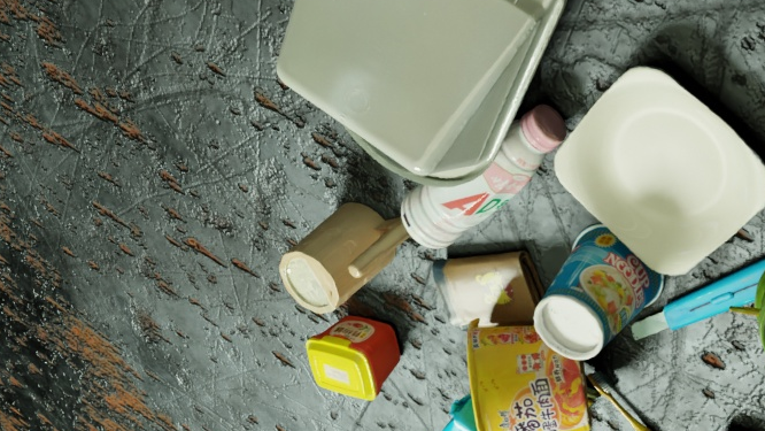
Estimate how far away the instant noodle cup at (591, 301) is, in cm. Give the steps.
Edge pixels: (630, 251), (547, 346)
Physical size ≈ 11.8 cm
Apparent size = √((630 - 547)² + (346 - 251)²) = 126 px
Focal length ≈ 1050 px
Depth = focal length · physical size / apparent size = 1050 · 11.8 / 126 = 98.3 cm
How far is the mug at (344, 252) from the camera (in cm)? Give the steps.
Edge pixels: (297, 303), (397, 217)
Physical size ≈ 14.2 cm
Apparent size = √((397 - 297)² + (303 - 217)²) = 132 px
Depth = focal length · physical size / apparent size = 1050 · 14.2 / 132 = 113.0 cm
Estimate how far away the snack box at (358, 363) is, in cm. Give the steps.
Edge pixels: (307, 355), (400, 355)
Physical size ≈ 11.0 cm
Apparent size = 400 - 307 = 93 px
Depth = focal length · physical size / apparent size = 1050 · 11.0 / 93 = 124.2 cm
